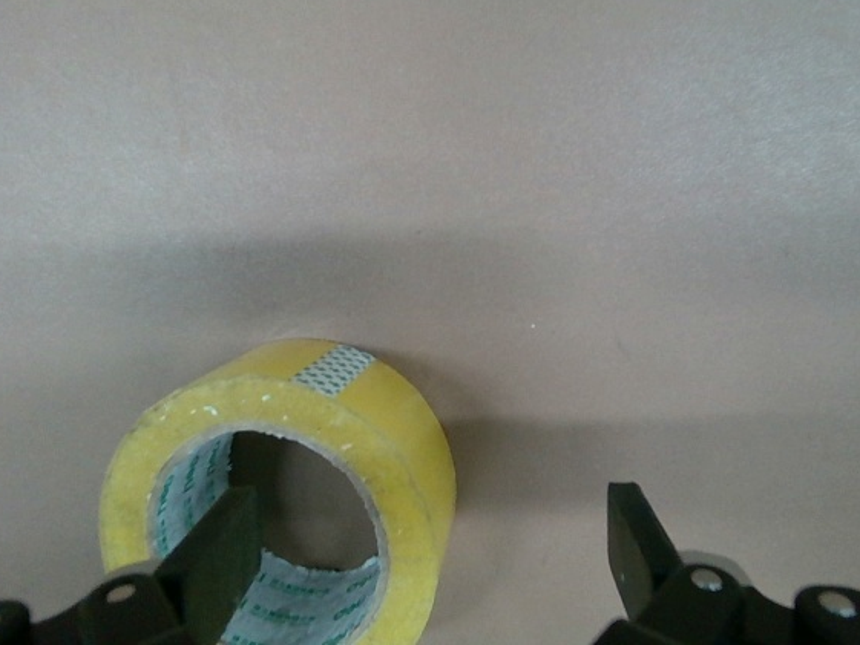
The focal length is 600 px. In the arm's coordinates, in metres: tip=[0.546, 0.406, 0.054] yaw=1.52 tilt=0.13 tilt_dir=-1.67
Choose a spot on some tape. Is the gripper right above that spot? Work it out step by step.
Tape: at (324, 396)
Spot straight below the gripper: (459, 428)
Gap right in the picture ≈ -0.032 m
Gap up in the picture ≈ 0.026 m
Picture right, in the arm's axes = (cos(yaw), sin(yaw)) = (cos(1.52), sin(1.52)) = (0.051, 0.999)
Picture up, in the arm's axes = (-sin(yaw), cos(yaw)) = (-0.999, 0.051)
Move = gap right · picture right + gap up · picture up = -0.032 · (0.051, 0.999) + 0.026 · (-0.999, 0.051) = (-0.028, -0.031) m
Goal = tip + move = (0.546, 0.406) + (-0.028, -0.031) = (0.518, 0.375) m
Distance to move = √((-0.028)² + (-0.031)²) = 0.042 m
Lined up (within 0.02 m)? 0.042 ≥ 0.02, so no
